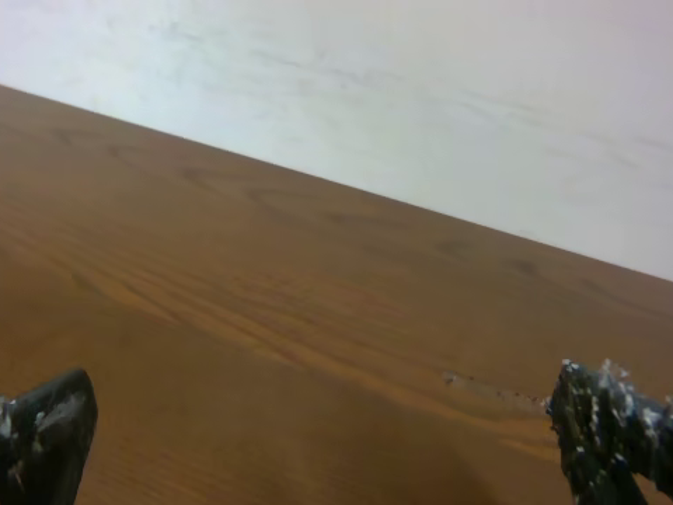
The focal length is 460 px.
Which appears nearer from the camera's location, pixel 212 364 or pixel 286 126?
pixel 212 364

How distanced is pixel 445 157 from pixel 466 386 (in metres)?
0.327

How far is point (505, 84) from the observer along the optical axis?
1.747ft

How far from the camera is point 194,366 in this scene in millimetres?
313

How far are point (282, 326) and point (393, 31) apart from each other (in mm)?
377

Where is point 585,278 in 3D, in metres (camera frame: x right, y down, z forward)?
(0.288, 0.030, 0.541)

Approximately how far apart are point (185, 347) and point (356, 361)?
5.06 inches

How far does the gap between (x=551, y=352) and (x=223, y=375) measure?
0.932 feet

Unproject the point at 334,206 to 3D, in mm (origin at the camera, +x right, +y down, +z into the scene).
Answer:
(-3, -57, 568)

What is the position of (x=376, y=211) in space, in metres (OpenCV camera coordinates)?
(0.050, -0.053, 0.584)

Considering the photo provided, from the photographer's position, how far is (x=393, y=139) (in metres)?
0.593

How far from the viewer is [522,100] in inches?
21.10

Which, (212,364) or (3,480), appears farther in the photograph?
(212,364)

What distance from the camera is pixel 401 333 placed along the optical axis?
1.281ft

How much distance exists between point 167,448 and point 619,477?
0.242 m

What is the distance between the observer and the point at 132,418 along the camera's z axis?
0.270 metres

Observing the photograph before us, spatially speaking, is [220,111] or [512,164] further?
[220,111]

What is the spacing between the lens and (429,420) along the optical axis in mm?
318

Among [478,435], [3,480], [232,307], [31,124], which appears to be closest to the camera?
[3,480]

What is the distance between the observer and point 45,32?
0.648 m

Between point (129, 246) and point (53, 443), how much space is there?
368 millimetres

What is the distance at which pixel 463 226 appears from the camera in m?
0.594

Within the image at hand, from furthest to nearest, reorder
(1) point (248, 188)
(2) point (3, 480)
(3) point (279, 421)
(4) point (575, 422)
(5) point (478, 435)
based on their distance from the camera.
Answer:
1. (1) point (248, 188)
2. (5) point (478, 435)
3. (3) point (279, 421)
4. (4) point (575, 422)
5. (2) point (3, 480)
